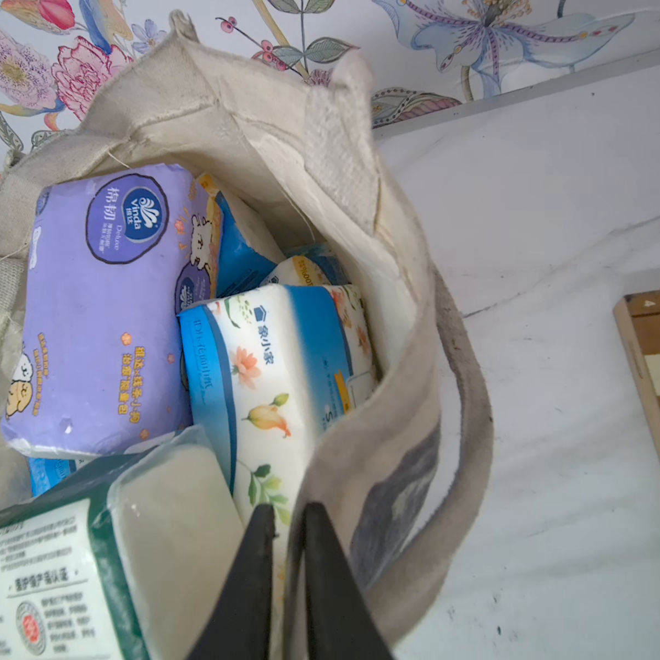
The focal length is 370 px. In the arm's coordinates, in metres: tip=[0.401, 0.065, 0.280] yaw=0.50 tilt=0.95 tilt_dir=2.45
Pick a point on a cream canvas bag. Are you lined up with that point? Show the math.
Cream canvas bag: pixel (201, 108)
Going straight down, the gripper lands at: (430, 497)
Offset right in the picture ≈ -0.045 m
Offset up in the picture ≈ 0.159 m
Picture right, in the arm's axes = (cos(yaw), sin(yaw)) = (cos(0.50), sin(0.50)) = (0.878, 0.479)
Picture up, in the arm's axes = (-sin(yaw), cos(yaw)) = (-0.479, 0.878)
Move = offset right × picture right + offset up × picture up = -0.045 × (0.878, 0.479) + 0.159 × (-0.479, 0.878) = (-0.116, 0.118) m
Goal = tip + move = (0.401, 0.065) + (-0.116, 0.118) = (0.285, 0.183) m
Length of the move = √((-0.116)² + 0.118²) = 0.165 m
Lined up (within 0.02 m)? 0.165 ≥ 0.02, so no
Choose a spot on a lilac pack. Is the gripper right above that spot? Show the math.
Lilac pack: pixel (127, 230)
Going straight down, the gripper lands at: (430, 497)
Offset right in the picture ≈ -0.091 m
Offset up in the picture ≈ 0.115 m
Picture right, in the arm's axes = (cos(yaw), sin(yaw)) = (cos(0.50), sin(0.50)) = (0.878, 0.479)
Picture up, in the arm's axes = (-sin(yaw), cos(yaw)) = (-0.479, 0.878)
Move = offset right × picture right + offset up × picture up = -0.091 × (0.878, 0.479) + 0.115 × (-0.479, 0.878) = (-0.135, 0.057) m
Goal = tip + move = (0.401, 0.065) + (-0.135, 0.057) = (0.266, 0.122) m
Length of the move = √((-0.135)² + 0.057²) = 0.147 m
Lined up (within 0.02 m)? 0.147 ≥ 0.02, so no
